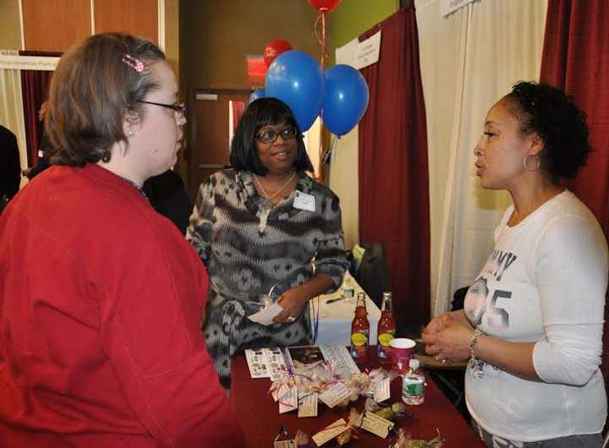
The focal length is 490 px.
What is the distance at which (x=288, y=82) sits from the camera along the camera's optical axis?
2.71 m

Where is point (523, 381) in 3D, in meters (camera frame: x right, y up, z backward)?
(0.55, -0.40, -1.22)

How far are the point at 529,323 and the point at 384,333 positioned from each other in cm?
54

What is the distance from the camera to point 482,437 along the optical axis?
1.34 metres

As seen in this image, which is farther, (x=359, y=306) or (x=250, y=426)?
(x=359, y=306)

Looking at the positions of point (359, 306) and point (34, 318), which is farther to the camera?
point (359, 306)

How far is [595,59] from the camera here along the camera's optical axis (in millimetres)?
1862

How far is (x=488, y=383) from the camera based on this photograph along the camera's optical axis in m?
1.30

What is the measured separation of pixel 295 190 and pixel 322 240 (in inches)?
8.8

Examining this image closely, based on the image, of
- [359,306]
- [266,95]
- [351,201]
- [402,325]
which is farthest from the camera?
[351,201]

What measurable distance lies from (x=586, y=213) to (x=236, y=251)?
114 centimetres

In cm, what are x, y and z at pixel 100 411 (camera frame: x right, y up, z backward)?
(-33, -31, -79)

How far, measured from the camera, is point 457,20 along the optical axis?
123 inches

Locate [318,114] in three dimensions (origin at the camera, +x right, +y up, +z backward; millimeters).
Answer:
(87, 686, -3039)

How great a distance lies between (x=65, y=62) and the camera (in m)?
0.82

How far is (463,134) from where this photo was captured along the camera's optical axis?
301 cm

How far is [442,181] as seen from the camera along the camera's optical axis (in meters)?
3.46

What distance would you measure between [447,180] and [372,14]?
7.31 feet

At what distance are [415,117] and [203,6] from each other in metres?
3.78

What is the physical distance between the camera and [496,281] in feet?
4.20

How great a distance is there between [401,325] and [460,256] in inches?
39.2

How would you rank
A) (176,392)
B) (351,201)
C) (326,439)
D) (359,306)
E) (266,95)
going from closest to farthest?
(176,392) < (326,439) < (359,306) < (266,95) < (351,201)

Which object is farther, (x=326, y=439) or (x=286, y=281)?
(x=286, y=281)
